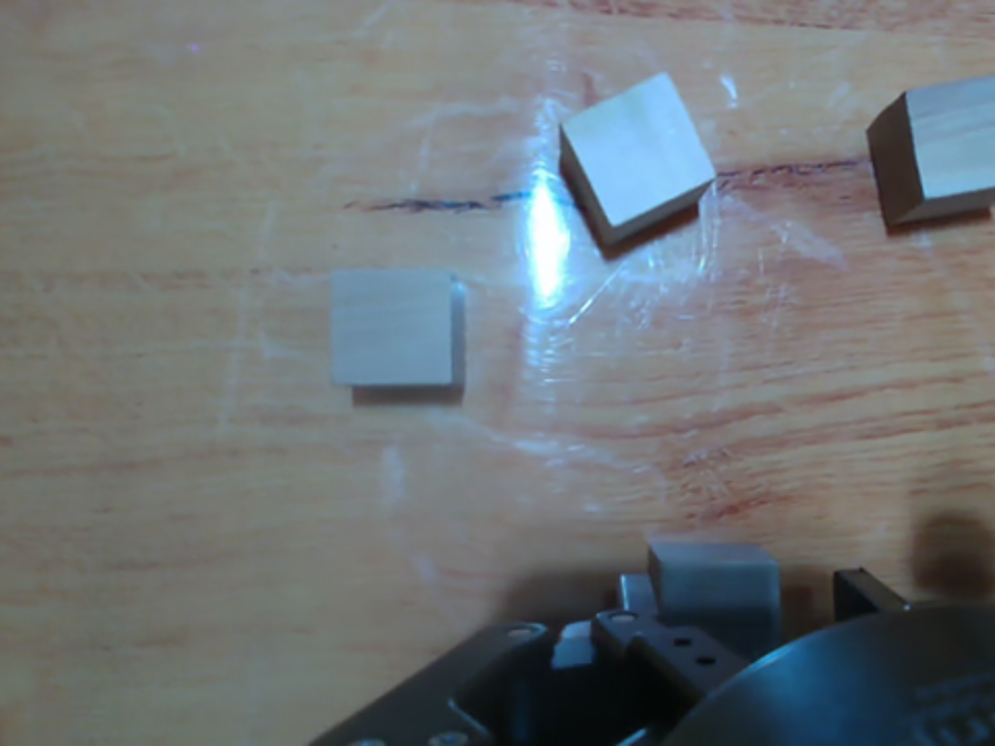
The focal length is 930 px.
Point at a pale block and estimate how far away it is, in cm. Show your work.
Pixel: (637, 162)
Edge pixels: (606, 102), (662, 216)
Span in pixels = √((662 − 606)² + (216 − 102)²) = 127 px
True span ≈ 3.1 cm
Distance = focal length × true span ÷ span in pixels = 930 × 3.1 ÷ 127 = 22.7 cm
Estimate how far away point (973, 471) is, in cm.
26.3
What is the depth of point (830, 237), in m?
0.264
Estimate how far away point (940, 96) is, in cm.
23.6
